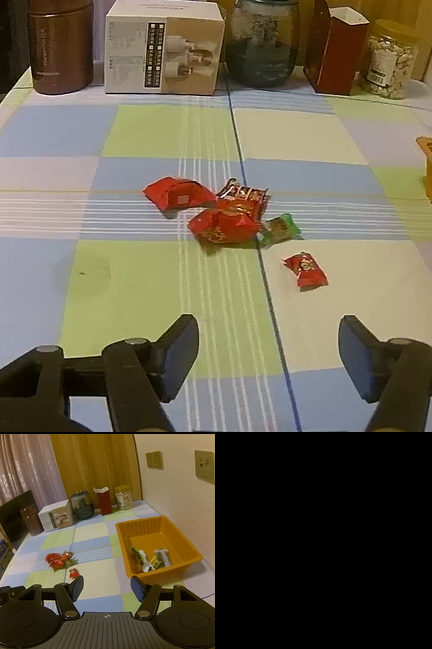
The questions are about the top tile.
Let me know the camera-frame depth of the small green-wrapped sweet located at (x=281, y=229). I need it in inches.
The small green-wrapped sweet located at (x=281, y=229) has a depth from the camera of 16 in.

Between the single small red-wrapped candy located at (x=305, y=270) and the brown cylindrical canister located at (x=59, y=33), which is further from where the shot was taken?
Of the brown cylindrical canister located at (x=59, y=33) and the single small red-wrapped candy located at (x=305, y=270), the more distant from the viewpoint is the brown cylindrical canister.

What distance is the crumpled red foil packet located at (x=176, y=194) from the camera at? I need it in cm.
From the viewpoint of this photo, the crumpled red foil packet located at (x=176, y=194) is 41 cm away.

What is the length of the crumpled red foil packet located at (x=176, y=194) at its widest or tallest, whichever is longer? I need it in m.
Measured along its longest side, the crumpled red foil packet located at (x=176, y=194) is about 0.07 m.

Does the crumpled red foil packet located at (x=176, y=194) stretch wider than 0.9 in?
yes

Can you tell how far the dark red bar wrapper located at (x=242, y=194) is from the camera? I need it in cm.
The dark red bar wrapper located at (x=242, y=194) has a depth from the camera of 44 cm.

